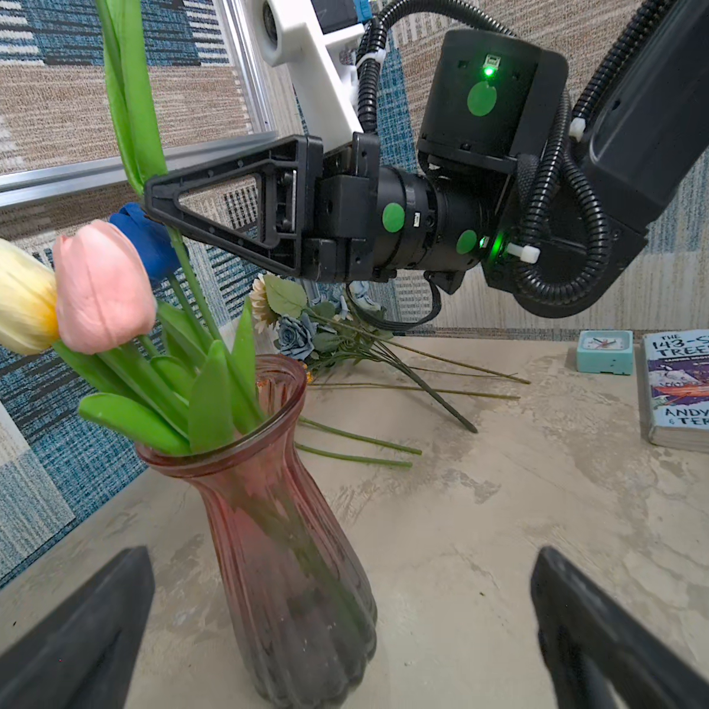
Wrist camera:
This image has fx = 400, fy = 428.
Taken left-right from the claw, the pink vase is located 2.2 cm to the left.
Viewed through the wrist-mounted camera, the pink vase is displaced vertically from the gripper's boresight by 14.5 cm down.
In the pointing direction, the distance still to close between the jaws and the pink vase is 9.2 cm.
